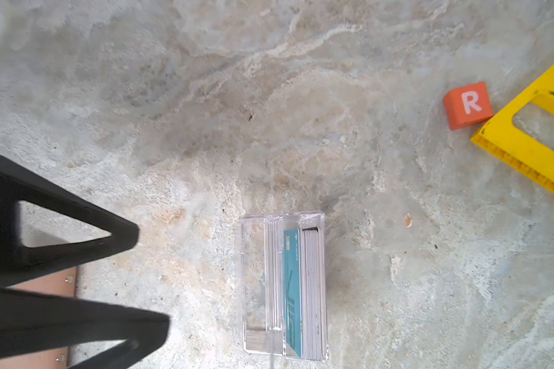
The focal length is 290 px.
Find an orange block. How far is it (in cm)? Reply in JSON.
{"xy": [467, 106], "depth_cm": 26.0}
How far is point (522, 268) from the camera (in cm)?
26.2
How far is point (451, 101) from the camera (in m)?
0.264
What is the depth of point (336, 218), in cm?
28.4
